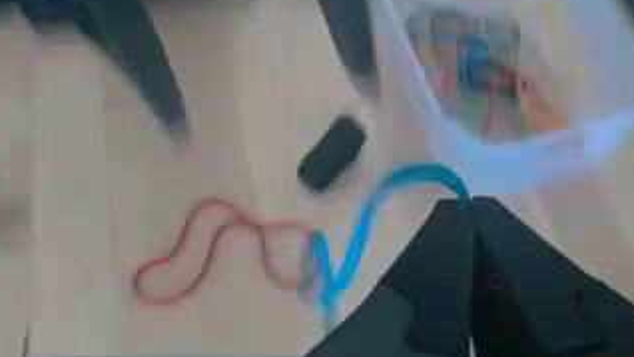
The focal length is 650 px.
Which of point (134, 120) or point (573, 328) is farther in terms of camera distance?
point (134, 120)

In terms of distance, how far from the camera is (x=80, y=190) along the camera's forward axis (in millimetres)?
449

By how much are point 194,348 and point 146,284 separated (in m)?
0.052

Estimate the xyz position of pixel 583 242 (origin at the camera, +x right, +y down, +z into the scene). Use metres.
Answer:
(0.178, 0.043, 0.420)

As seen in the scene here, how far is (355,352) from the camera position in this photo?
6.1 centimetres

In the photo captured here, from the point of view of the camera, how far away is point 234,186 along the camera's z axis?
17.64 inches

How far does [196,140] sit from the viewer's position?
467 millimetres

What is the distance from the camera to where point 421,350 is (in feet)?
0.202

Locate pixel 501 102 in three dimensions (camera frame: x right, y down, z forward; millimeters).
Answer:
(139, -57, 473)

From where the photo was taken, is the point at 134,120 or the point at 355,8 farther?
the point at 134,120

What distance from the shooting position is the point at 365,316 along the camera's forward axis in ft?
0.226

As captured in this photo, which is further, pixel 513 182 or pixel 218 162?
pixel 218 162

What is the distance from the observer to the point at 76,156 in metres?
0.463

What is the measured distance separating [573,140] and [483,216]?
315 mm

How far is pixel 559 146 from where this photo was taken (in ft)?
1.264

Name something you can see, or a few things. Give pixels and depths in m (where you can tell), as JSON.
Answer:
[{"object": "small black block", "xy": [333, 152], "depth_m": 0.437}, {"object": "clear bin", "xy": [593, 108]}, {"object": "red band", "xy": [210, 254]}]

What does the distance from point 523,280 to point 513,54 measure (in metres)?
0.455

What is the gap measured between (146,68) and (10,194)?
0.343 metres
